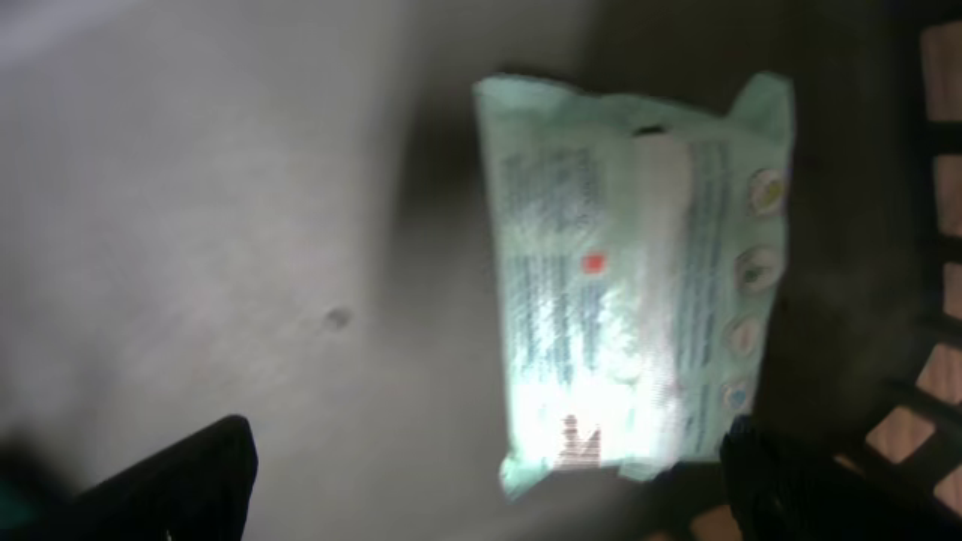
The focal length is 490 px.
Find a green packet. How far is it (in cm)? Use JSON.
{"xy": [639, 182], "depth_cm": 11.7}
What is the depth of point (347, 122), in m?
0.133
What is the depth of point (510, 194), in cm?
12.6
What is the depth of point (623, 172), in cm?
11.7
